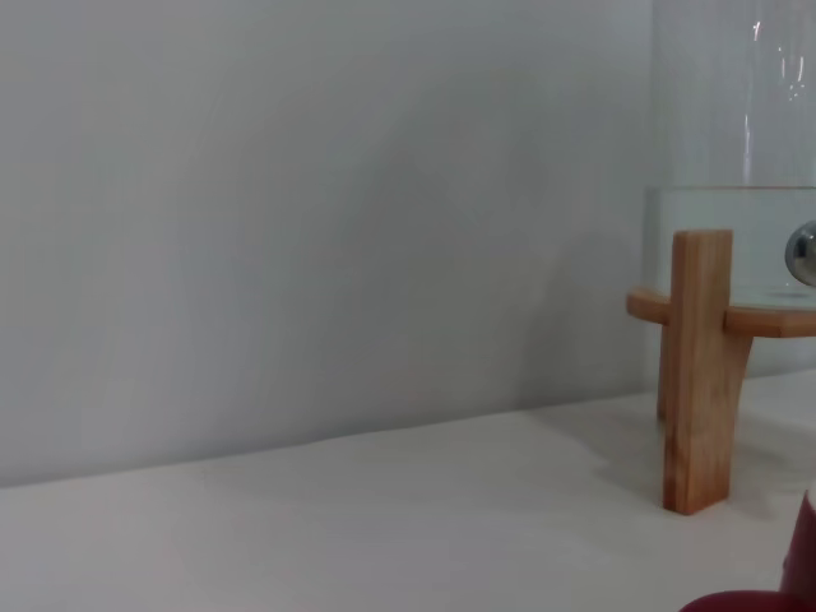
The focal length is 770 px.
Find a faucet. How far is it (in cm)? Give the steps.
Location: (803, 255)
Edge pixels: (800, 227), (800, 281)
Size in pixels = 281 − 227 = 54 px
True size ≈ 2.6 cm
Distance = focal length × true size ÷ size in pixels = 770 × 2.6 ÷ 54 = 37.1 cm
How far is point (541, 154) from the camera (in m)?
0.545
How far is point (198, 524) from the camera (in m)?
0.374
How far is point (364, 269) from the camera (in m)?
0.503
